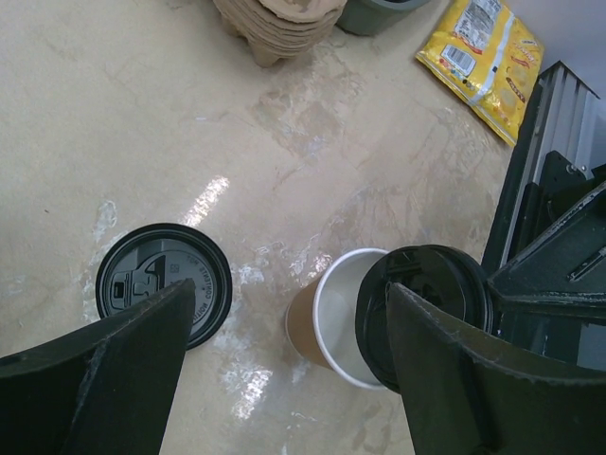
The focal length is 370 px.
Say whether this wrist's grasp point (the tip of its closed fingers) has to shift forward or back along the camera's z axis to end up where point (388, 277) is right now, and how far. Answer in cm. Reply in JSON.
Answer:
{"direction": "forward", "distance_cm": 7.3}

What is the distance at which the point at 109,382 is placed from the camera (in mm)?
84

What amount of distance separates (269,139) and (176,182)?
96mm

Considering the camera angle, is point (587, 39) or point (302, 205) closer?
point (302, 205)

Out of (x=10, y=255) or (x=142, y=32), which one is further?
(x=142, y=32)

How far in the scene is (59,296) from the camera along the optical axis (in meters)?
0.25

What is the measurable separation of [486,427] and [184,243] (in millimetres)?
251

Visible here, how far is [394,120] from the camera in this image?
41.9 centimetres

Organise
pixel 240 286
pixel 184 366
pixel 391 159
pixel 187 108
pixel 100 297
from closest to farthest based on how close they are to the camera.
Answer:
1. pixel 100 297
2. pixel 184 366
3. pixel 240 286
4. pixel 187 108
5. pixel 391 159

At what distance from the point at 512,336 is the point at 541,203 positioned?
0.18 meters

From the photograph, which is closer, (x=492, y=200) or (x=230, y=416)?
(x=230, y=416)

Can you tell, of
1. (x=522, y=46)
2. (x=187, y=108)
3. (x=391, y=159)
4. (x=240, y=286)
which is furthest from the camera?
(x=522, y=46)

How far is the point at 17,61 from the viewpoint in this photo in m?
0.28

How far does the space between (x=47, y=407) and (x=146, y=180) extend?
252 mm

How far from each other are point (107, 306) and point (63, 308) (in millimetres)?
30

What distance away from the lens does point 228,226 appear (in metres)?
0.31

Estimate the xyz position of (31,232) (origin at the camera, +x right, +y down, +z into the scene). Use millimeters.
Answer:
(-190, 2, 251)

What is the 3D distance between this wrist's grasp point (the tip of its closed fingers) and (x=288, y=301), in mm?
165

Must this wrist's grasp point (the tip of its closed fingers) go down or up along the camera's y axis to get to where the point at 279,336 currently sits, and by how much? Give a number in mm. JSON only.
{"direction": "down", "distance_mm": 61}

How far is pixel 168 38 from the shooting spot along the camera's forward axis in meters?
0.34

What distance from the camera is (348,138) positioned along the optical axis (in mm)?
385

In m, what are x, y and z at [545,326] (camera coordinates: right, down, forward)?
(0.266, 0.108, 0.410)

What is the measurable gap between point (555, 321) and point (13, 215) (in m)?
0.52

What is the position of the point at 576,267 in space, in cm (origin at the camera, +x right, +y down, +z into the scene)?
(13.0, 1.8, 17.8)

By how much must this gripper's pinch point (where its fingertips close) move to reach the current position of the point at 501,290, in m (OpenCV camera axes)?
(0.105, 0.006, 0.036)

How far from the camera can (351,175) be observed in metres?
0.37

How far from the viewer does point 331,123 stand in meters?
0.38
